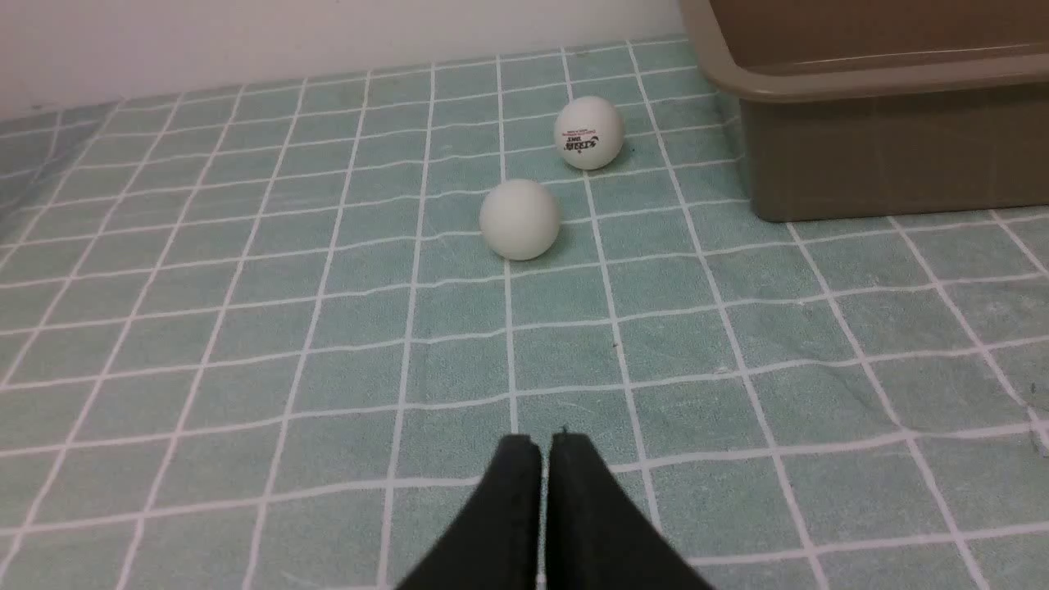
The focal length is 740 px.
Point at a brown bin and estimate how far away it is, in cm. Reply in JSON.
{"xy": [885, 156], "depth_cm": 33.3}
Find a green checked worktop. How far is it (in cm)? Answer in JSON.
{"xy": [246, 327], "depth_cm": 34.8}
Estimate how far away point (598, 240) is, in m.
0.378
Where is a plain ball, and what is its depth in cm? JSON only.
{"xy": [520, 219], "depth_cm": 35.1}
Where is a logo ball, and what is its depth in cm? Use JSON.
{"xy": [589, 132], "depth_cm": 40.6}
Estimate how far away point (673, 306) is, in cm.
33.6
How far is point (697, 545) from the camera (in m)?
0.248
